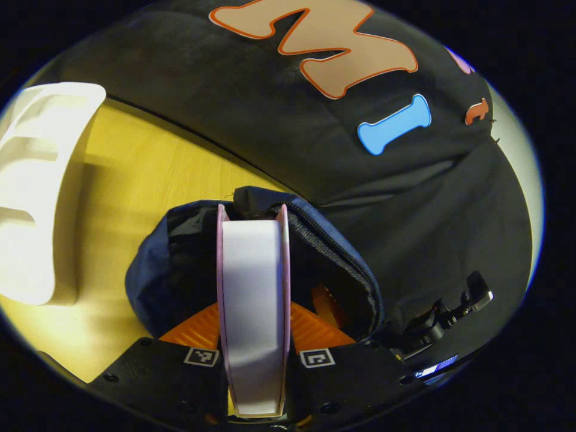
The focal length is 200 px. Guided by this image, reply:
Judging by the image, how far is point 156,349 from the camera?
50 millimetres

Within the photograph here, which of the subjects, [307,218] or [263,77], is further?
[263,77]

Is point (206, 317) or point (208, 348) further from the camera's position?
point (206, 317)

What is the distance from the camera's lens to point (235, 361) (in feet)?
0.259

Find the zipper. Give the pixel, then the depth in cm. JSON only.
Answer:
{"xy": [336, 252], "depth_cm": 11.8}

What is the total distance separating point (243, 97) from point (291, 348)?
0.377 metres

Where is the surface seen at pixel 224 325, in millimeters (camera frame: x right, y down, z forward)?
(-33, 70, 87)

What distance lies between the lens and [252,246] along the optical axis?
0.105 metres

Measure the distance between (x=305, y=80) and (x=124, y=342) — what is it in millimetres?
549

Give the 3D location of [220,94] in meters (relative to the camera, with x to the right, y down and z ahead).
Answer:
(-0.108, -0.248, 0.261)

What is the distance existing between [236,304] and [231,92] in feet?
1.147

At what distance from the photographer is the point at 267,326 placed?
0.092m

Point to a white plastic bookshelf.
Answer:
(30, 192)

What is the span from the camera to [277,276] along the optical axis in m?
0.103

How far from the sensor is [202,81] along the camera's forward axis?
230 millimetres

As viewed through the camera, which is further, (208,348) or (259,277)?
(259,277)

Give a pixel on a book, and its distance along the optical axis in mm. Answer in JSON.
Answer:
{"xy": [254, 312], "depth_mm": 94}

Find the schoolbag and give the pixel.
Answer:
(162, 276)

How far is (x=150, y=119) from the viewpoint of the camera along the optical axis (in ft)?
1.052

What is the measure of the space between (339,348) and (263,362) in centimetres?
4.9

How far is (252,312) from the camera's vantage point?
94mm
